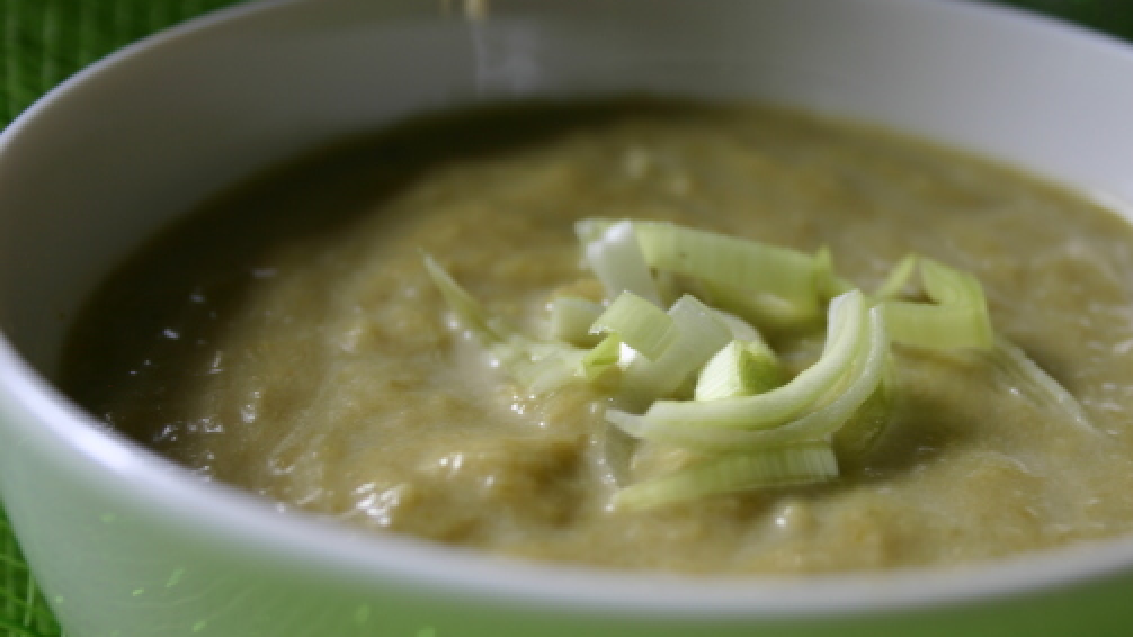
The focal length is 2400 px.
Q1. The chopped vegetable garnish located at x=742, y=354, length end to end?
A1. The longest side of the chopped vegetable garnish located at x=742, y=354 is approximately 6.0 cm.

